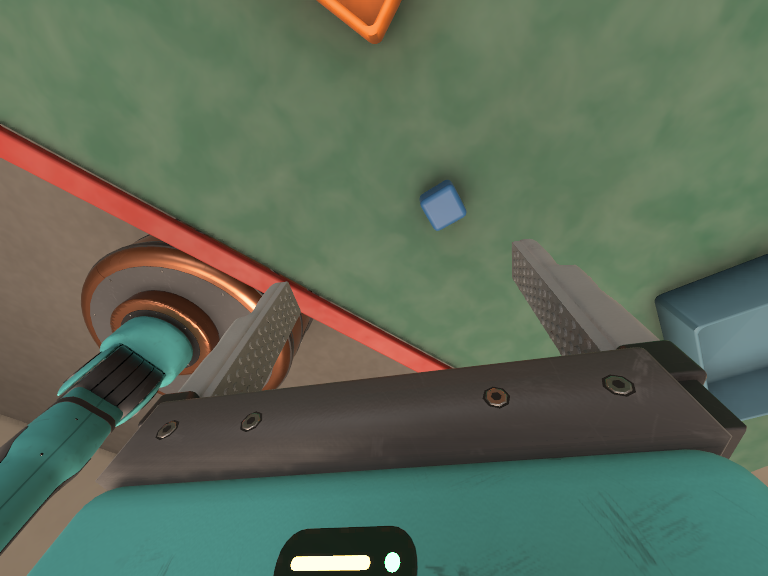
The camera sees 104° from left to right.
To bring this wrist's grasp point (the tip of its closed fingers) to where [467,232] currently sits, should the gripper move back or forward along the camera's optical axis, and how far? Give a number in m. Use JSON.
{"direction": "forward", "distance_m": 0.170}

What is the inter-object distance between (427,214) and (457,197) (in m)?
0.031

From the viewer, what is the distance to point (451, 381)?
62 mm

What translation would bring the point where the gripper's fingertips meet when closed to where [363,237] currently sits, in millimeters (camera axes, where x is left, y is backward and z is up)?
(29, -181, 52)

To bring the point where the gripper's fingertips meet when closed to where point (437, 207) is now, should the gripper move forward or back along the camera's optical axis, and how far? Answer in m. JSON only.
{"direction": "forward", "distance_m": 0.129}

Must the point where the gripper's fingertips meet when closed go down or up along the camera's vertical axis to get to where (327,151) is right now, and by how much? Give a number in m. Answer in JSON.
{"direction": "up", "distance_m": 0.127}

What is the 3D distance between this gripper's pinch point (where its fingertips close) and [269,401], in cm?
9.5

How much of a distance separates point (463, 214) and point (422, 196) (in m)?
0.043

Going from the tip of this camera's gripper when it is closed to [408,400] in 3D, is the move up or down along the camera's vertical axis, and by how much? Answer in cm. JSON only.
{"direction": "down", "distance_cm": 2.7}

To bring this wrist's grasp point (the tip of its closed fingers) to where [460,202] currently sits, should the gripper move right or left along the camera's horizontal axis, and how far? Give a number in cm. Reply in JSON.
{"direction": "right", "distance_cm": 6.4}

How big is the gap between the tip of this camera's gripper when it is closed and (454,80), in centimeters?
20.7

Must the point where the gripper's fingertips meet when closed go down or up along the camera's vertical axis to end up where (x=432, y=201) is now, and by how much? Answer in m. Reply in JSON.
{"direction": "up", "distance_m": 0.076}

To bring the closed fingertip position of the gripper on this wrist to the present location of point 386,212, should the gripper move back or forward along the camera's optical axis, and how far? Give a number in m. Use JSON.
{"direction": "forward", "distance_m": 0.165}

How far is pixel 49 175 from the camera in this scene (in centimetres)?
30.7

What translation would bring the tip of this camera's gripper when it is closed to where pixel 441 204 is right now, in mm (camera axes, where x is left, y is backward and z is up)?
(-47, -127, 73)

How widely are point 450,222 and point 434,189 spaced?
0.115 feet

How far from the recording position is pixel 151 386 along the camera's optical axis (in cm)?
66.4

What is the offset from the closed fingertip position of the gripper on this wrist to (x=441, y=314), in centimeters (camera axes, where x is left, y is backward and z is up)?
(-6.6, -22.8, -3.8)

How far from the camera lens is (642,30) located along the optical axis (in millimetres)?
232

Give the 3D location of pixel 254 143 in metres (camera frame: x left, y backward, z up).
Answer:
(0.125, -0.290, 0.139)
